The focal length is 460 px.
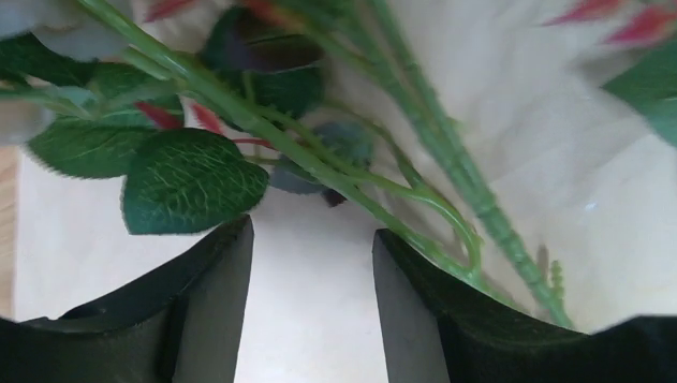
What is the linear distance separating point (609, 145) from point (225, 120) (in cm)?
10.3

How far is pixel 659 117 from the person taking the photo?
4.25 inches

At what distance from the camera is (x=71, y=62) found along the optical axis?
10.8 cm

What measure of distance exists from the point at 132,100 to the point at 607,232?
5.43 inches

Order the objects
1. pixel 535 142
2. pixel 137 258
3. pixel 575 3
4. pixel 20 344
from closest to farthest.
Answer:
pixel 20 344, pixel 575 3, pixel 535 142, pixel 137 258

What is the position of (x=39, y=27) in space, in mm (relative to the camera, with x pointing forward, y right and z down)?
(102, -70, -38)

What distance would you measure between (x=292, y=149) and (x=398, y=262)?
4.2cm

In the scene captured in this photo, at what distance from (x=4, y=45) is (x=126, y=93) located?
29mm

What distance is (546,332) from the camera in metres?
0.07

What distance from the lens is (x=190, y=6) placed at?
0.12m

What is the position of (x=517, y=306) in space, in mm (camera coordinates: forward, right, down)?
(157, 59, 38)

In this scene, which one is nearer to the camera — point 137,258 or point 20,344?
point 20,344

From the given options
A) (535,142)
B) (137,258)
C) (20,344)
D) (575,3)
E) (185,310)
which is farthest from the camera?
(137,258)

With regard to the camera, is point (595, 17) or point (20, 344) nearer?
point (20, 344)

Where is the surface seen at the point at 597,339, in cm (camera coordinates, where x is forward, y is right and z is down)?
(4.1, 2.2, 1.3)

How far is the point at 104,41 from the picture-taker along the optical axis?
0.11 metres

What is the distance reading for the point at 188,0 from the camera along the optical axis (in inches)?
4.70

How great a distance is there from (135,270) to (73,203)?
3.5 centimetres

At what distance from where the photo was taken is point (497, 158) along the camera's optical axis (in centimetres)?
13.2

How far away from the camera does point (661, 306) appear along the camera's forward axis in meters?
0.15

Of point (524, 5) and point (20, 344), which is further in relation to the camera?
point (524, 5)

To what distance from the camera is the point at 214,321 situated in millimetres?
111
